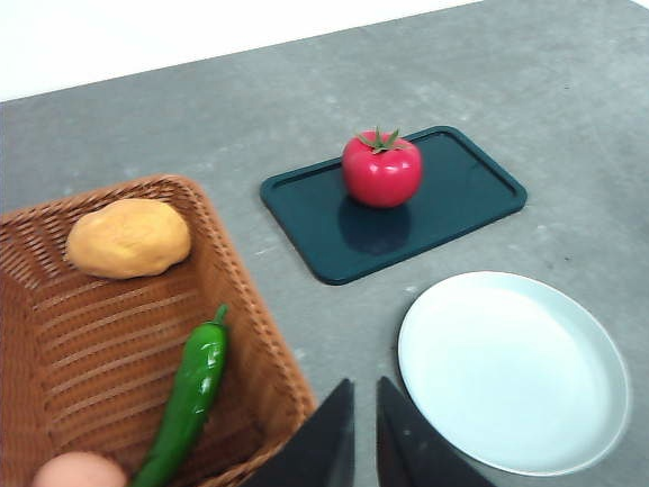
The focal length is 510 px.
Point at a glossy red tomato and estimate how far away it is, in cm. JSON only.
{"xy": [380, 170], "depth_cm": 50.3}
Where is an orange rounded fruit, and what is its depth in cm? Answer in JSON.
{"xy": [127, 237], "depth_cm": 40.7}
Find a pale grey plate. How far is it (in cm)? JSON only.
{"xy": [514, 371], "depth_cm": 43.1}
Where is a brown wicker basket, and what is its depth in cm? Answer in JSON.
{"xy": [257, 327], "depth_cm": 36.8}
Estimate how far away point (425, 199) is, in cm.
56.4
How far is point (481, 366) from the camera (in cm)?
43.3
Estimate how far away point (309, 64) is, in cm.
74.1
